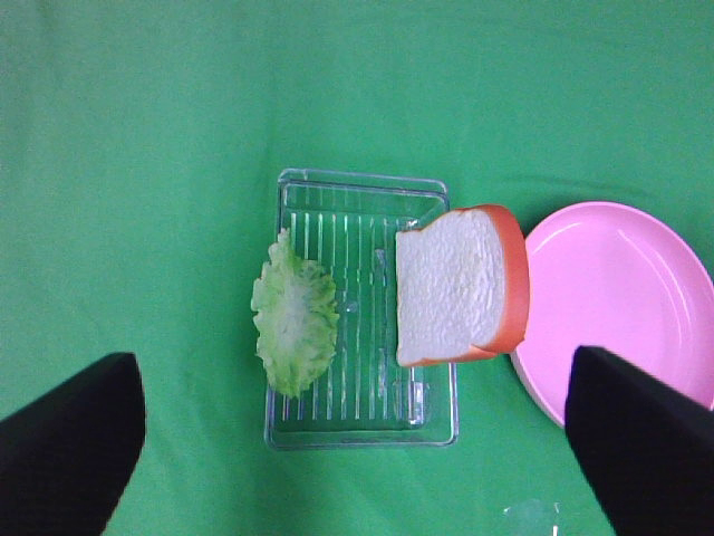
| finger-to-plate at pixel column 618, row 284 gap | 45 centimeters |
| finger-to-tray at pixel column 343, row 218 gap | 34 centimeters |
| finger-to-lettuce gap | 29 centimeters |
